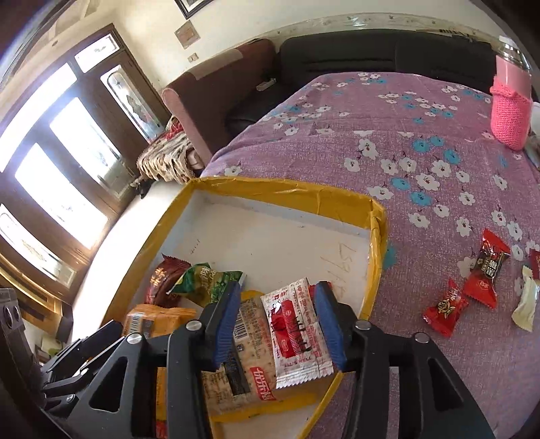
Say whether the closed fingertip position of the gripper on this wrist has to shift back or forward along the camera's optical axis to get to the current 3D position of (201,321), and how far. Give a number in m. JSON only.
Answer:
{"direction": "back", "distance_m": 0.049}

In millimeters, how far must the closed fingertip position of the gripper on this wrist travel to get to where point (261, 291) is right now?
44

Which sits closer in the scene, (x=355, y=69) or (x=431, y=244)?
(x=431, y=244)

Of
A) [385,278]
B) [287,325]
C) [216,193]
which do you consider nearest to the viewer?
[287,325]

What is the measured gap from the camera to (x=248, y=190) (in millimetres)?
209

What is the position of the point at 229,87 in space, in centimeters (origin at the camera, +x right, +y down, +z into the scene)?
(-29.1, -92.0, 106.7)

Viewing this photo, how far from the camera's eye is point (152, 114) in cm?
227.2

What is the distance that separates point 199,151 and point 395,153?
1328 millimetres

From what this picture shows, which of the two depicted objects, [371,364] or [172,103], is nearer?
[371,364]

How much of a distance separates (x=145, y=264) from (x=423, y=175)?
32.9 centimetres

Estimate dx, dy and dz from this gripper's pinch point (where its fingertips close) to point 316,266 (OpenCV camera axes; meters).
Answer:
(0.033, -0.008, 0.038)

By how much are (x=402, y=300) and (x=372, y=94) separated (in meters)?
0.390

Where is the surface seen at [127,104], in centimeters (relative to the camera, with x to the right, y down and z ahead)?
(-203.7, -175.3, 190.5)

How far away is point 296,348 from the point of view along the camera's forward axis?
11.1 centimetres

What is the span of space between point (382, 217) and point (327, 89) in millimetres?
406

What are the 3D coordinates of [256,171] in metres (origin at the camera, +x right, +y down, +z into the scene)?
(-0.024, -0.078, 0.259)

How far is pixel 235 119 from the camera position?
111.6cm

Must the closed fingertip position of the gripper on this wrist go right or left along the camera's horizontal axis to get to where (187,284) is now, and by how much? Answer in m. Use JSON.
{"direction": "left", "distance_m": 0.074}

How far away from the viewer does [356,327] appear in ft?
0.239

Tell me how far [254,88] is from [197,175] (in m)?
0.799

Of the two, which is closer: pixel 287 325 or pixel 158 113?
pixel 287 325

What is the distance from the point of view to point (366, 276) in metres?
0.148

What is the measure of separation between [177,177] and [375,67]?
1.760 metres

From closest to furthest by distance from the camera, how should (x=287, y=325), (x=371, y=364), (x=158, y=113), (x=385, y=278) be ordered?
(x=371, y=364) < (x=287, y=325) < (x=385, y=278) < (x=158, y=113)

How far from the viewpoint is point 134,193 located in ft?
7.956

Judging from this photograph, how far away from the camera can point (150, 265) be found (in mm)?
215

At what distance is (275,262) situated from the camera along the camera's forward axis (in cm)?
18.2
